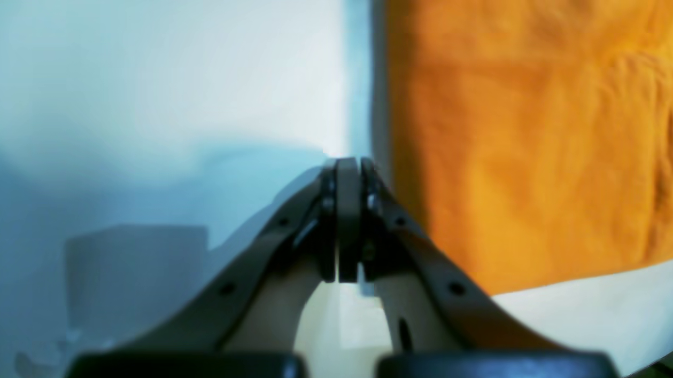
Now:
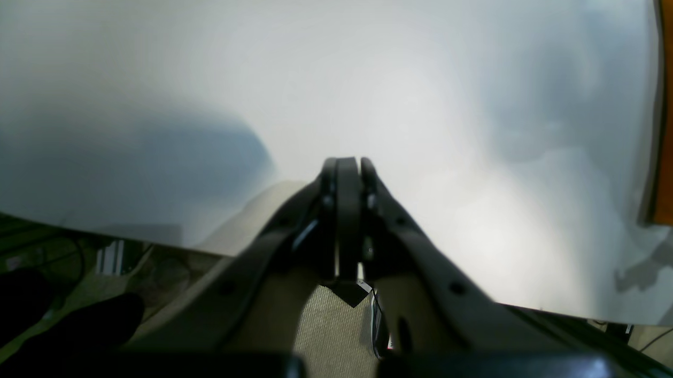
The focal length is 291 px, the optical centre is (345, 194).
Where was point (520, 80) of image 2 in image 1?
[167, 174]
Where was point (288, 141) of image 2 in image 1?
out of view
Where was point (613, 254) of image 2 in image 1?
hidden
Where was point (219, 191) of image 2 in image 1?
out of view
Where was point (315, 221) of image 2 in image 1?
on the gripper
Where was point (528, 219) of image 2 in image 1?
hidden
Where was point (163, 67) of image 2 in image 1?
out of view
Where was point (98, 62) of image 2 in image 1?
out of view
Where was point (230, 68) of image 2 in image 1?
out of view
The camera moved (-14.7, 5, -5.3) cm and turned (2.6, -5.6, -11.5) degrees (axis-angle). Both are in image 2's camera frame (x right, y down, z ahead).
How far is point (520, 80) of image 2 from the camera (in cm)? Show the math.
In image 1: (167, 174)
Lens distortion: small
Without the rotation = (167, 174) rotated by (-2.6, 5.6, 11.5) degrees = (210, 157)
Parallax in x = 210 − 520 = -310 px
Pixels from centre = 210 − 345 = -135 px
Depth = (focal length × move right − pixels from centre × move ahead) ÷ parallax = (291 × (-14.7) − (-135) × (-5.3)) ÷ (-310) = (-4277.7 − 715.5) ÷ (-310) = -4993.2 ÷ (-310) = 16.1 cm
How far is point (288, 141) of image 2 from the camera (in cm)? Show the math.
In image 1: out of view, so can't triangulate
Depth by eye ≈ 15.1 cm
